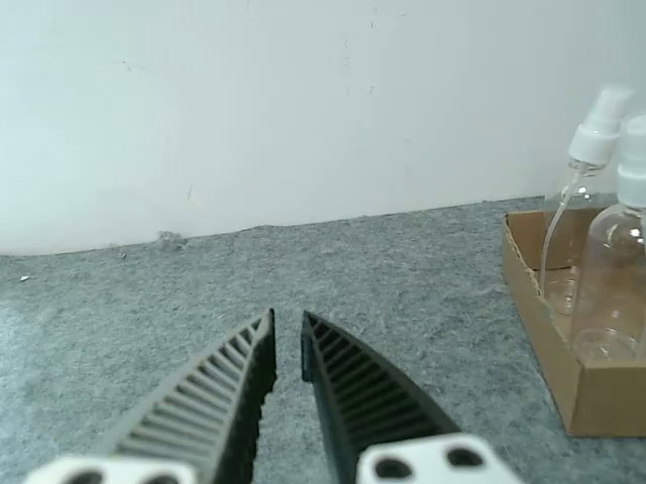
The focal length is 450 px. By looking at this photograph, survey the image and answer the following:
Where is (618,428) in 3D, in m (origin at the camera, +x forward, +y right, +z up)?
(0.228, 0.149, -0.092)

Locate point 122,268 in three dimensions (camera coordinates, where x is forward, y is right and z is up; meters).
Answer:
(0.469, -0.204, -0.026)

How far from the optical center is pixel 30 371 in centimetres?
34.8

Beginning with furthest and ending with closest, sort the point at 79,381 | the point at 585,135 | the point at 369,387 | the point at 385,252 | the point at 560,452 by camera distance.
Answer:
the point at 385,252, the point at 79,381, the point at 585,135, the point at 560,452, the point at 369,387

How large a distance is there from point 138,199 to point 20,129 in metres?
0.128

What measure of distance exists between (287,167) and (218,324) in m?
0.182

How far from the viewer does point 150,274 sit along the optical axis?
1.476 feet

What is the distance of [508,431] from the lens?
9.69 inches

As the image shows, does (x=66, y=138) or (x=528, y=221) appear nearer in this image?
(x=528, y=221)

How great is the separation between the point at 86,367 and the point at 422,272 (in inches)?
10.78

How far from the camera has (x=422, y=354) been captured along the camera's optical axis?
0.304m

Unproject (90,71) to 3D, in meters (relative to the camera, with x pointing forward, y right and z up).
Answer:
(0.427, -0.216, 0.161)

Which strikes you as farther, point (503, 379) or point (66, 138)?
point (66, 138)

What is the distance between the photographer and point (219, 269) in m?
0.438

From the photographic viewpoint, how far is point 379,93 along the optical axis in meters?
0.430

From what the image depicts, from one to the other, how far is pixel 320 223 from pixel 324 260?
0.252ft

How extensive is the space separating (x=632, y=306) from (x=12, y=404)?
40.8 cm

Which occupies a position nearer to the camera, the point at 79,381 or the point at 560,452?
the point at 560,452

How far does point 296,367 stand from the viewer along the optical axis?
1.013ft

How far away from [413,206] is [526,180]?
11.6 centimetres

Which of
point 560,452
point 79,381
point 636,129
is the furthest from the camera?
point 79,381

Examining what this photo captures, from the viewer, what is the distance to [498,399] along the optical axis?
264 mm

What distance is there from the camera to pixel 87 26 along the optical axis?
407 mm
